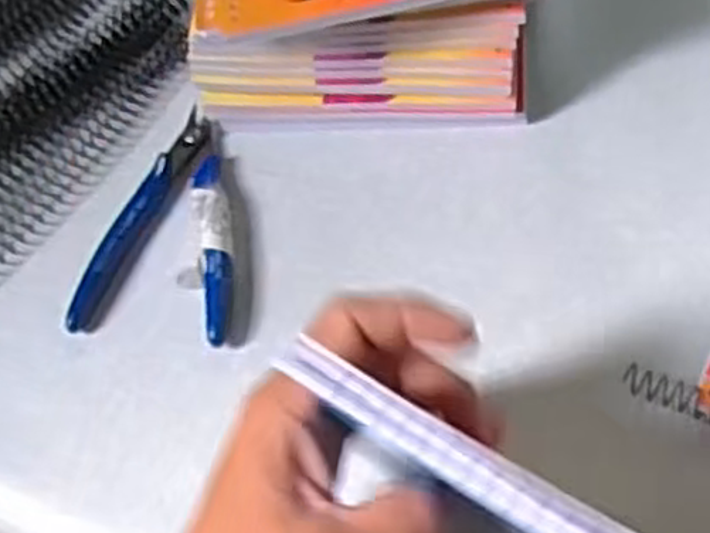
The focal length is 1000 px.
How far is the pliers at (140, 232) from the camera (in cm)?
45.5
